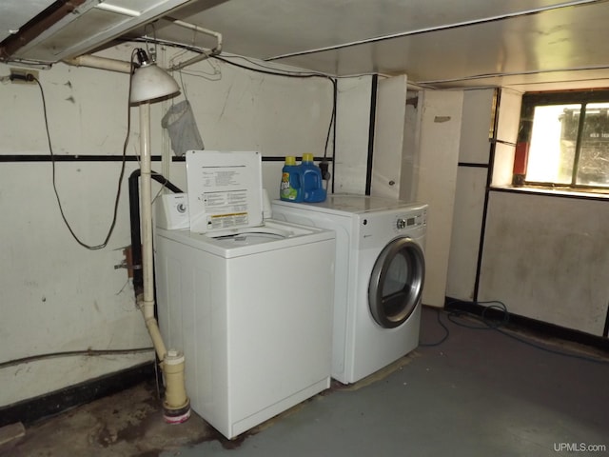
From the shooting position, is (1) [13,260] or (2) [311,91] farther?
(2) [311,91]

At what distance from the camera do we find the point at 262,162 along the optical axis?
8.65 ft

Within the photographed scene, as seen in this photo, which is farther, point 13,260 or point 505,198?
point 505,198

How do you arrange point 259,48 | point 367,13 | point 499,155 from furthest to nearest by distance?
point 499,155, point 259,48, point 367,13

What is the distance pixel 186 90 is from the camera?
2.20 meters

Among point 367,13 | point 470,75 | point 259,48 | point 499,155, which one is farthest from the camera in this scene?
point 499,155

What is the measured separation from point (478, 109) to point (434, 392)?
2.15 metres

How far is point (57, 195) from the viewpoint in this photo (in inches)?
73.6

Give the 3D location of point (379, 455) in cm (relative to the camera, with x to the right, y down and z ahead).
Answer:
(33, 99, 180)

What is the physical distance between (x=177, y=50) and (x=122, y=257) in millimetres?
1112

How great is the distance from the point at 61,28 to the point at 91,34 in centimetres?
11

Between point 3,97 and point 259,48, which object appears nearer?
point 3,97

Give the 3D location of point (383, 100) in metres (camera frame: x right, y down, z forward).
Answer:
(0.54, -0.88, 2.83)

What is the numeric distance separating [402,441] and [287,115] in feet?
6.55

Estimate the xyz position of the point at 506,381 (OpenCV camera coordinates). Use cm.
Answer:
(118, 89, 241)

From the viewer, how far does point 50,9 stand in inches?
45.5

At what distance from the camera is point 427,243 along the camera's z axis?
11.2ft

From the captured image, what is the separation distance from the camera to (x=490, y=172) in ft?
10.5

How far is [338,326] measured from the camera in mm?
2262

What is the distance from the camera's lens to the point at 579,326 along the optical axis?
2.88 m

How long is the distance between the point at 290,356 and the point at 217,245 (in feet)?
2.20

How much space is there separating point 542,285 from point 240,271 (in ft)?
7.98

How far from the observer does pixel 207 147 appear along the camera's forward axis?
7.64 ft
